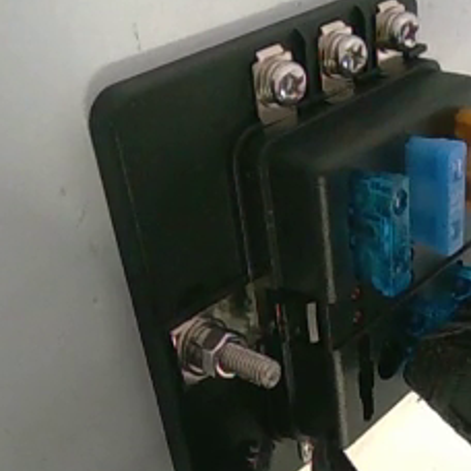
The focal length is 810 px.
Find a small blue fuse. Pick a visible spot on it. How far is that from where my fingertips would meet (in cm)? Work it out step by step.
Where the fingertips would meet: pixel (256, 445), depth ~ 15.0 cm
Small blue fuse: pixel (434, 160), depth ~ 12.5 cm
Forward = object depth - fingertip depth = 12.5 - 15.0 = -2.5 cm
Right of the fingertips ~ 2.9 cm
Down from the fingertips ~ -4.7 cm
Distance = sqrt(forward**2 + right**2 + down**2) = sqrt((-2.5)**2 + 2.9**2 + (-4.7)**2) = 6.1 cm
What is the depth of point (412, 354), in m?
0.15
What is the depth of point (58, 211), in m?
0.11
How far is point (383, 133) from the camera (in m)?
0.12
